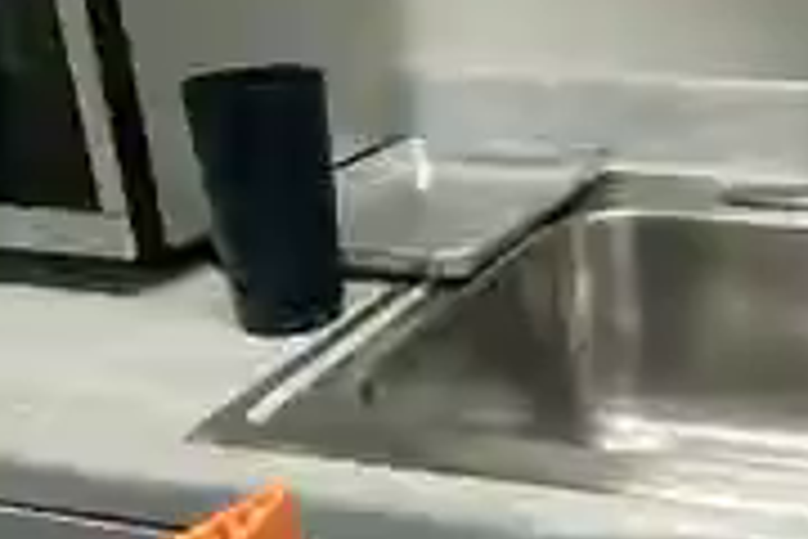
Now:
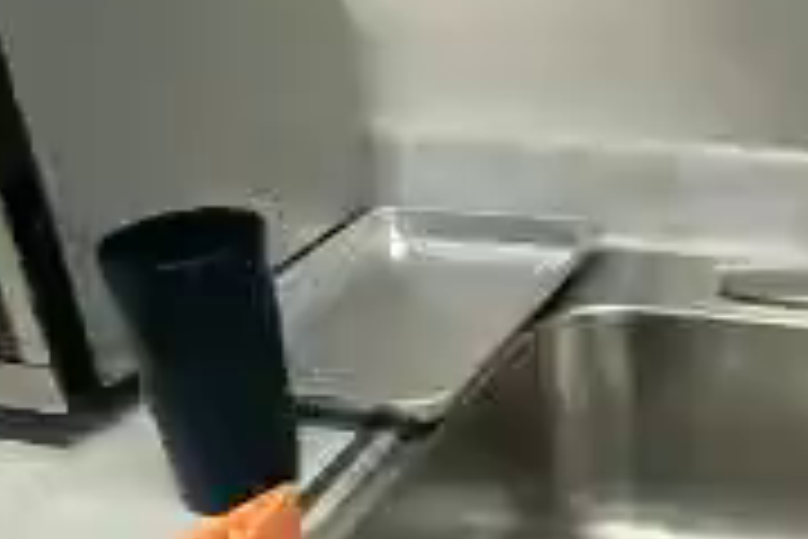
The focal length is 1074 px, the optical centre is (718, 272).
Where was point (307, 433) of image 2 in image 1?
[350, 286]
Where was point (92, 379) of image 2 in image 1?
[160, 239]
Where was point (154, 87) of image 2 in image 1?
out of view
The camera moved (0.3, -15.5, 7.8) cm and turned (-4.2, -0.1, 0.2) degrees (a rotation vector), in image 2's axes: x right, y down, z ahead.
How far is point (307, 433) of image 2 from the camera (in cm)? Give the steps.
Match in image 1: (350, 286)
Lens distortion: small
Without the rotation = (350, 286) rotated by (4.2, 0.1, -0.2) degrees = (351, 208)
Disparity in y = 208 - 433 = -225 px
Pixels from centre = 208 - 272 = -64 px
Depth = (focal length * move down - pixels from centre * move ahead) / disparity = (1074 * (-15.5) - (-64) * 7.8) / (-225) = (-16647 - (-499.2)) / (-225) = -16147.8 / (-225) = 71.8 cm
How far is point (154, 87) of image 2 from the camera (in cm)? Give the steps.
Match in image 1: out of view, so can't triangulate
Estimated depth: about 72.9 cm
